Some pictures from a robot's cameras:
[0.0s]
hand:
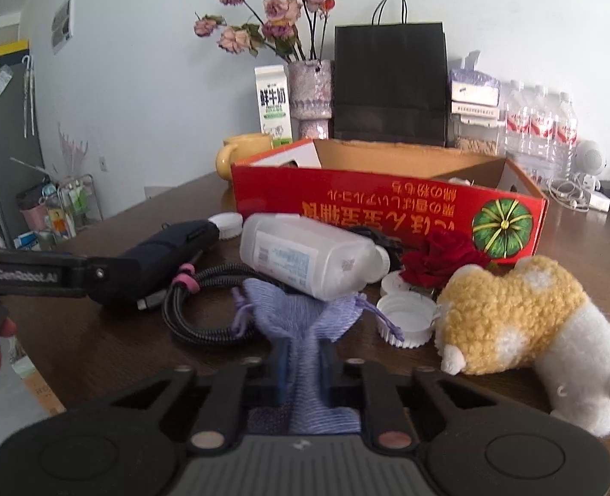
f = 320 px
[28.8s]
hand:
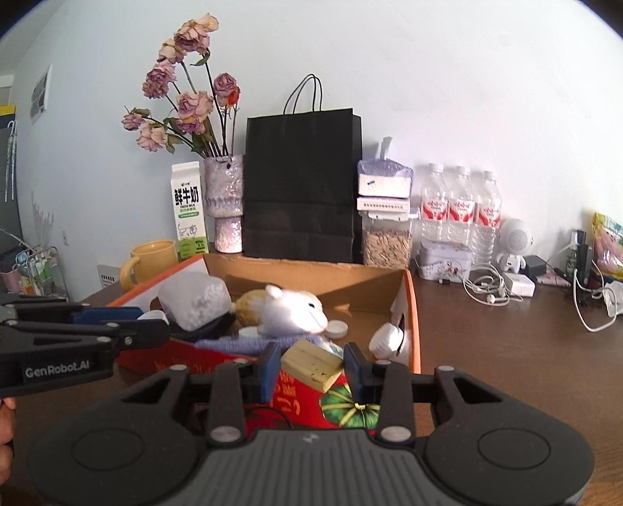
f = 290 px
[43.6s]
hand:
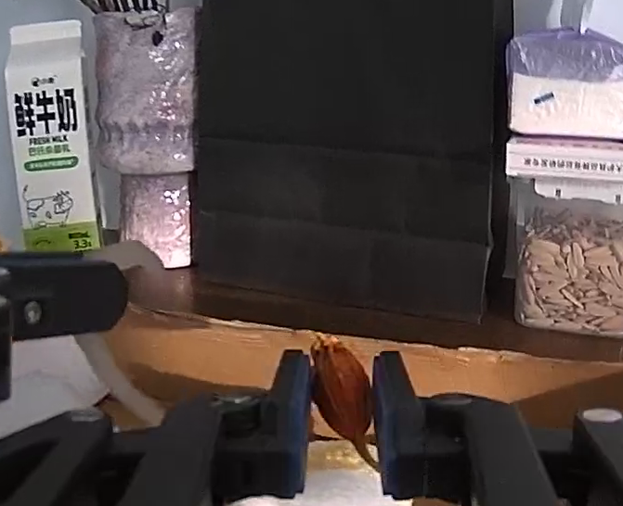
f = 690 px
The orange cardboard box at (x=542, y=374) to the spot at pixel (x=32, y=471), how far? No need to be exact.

0.28 meters

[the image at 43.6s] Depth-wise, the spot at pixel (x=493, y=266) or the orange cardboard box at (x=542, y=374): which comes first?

the orange cardboard box at (x=542, y=374)

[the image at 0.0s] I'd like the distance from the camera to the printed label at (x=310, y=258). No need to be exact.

0.21 meters

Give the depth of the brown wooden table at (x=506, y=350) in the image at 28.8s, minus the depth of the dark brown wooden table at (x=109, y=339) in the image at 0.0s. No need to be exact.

0.11 meters

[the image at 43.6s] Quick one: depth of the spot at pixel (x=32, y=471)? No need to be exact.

0.07 meters

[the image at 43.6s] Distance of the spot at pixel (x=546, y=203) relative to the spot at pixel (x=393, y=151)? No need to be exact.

0.12 meters

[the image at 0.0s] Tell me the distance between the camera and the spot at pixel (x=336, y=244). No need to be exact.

0.21 meters

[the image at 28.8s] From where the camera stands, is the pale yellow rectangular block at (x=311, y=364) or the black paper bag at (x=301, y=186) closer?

the pale yellow rectangular block

